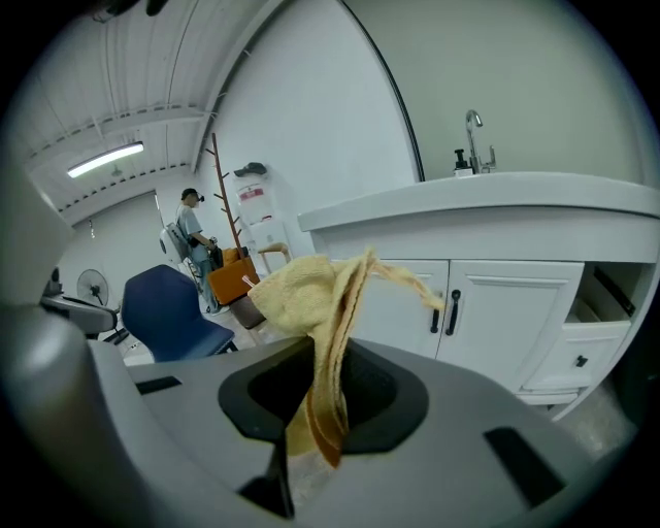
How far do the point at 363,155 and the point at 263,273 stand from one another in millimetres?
1180

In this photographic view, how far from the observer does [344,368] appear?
0.295ft

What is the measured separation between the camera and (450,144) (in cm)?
53.3

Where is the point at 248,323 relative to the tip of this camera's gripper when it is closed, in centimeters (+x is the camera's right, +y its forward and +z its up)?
(-37.2, 54.8, -23.9)

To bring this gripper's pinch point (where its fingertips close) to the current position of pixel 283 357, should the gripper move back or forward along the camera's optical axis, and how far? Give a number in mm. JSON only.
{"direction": "back", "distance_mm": 35}

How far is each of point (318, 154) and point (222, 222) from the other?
2.487m

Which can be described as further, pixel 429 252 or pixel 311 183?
pixel 311 183

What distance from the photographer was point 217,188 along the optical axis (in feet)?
6.974

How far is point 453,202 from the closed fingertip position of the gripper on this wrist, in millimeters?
260

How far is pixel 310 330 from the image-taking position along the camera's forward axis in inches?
3.98

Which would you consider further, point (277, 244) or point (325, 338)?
point (277, 244)

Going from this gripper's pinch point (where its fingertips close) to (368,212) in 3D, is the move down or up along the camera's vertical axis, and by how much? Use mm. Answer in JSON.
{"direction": "up", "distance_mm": 145}

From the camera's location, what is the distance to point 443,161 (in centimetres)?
58.7

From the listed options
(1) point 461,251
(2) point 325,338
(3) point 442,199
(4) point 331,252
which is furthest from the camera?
(4) point 331,252

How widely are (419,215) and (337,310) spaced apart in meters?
0.255

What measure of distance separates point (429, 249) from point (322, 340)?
0.898 ft

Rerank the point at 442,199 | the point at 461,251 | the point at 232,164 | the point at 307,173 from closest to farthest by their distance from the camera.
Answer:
the point at 442,199 → the point at 461,251 → the point at 307,173 → the point at 232,164

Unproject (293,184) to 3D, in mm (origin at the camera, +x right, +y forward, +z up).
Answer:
(-262, 1066, 568)

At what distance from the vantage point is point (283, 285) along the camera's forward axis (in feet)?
0.341

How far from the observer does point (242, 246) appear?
2145mm

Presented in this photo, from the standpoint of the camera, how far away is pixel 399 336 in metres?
0.394

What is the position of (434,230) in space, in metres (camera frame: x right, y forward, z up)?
(0.193, 0.250, 0.056)

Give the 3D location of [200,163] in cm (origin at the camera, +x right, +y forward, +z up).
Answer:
(-274.3, 243.5, 208.7)

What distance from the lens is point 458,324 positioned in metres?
0.278

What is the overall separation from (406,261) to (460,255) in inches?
4.17

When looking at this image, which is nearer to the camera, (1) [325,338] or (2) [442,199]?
(1) [325,338]

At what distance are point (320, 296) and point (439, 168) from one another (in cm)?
90.1
